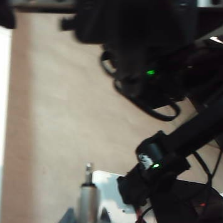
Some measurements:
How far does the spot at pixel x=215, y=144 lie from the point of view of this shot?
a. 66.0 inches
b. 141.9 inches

b.

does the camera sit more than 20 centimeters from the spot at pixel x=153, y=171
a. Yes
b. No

a.

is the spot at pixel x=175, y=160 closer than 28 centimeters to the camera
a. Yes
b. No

b.

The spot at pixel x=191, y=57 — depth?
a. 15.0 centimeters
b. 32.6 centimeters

b.

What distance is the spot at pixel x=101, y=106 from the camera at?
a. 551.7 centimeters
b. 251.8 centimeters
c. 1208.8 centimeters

b.

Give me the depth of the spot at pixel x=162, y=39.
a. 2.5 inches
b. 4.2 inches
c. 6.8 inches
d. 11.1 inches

c.

